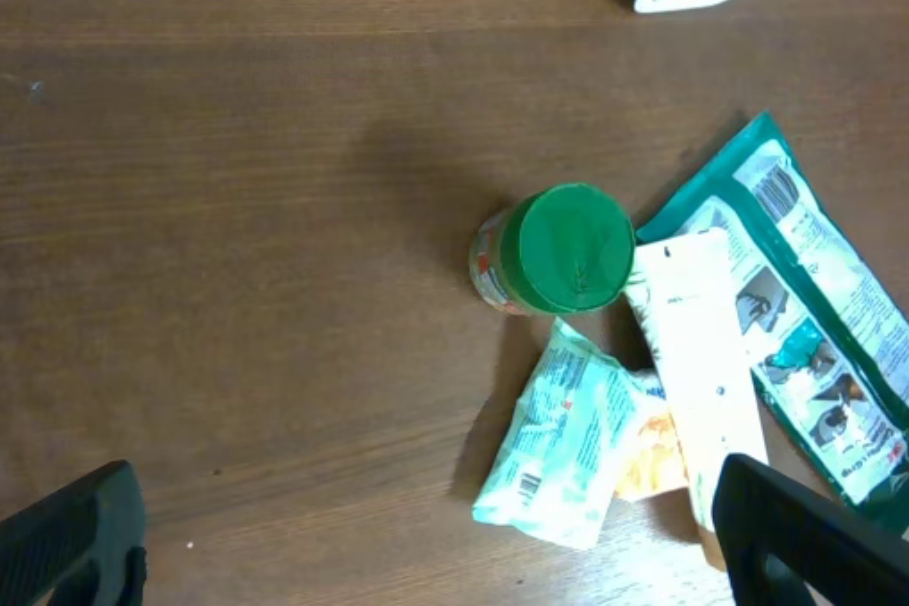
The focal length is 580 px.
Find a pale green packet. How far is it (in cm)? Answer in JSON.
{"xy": [547, 490], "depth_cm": 34.1}
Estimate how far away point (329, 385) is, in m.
0.34
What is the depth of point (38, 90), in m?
0.32
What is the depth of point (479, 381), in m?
0.37
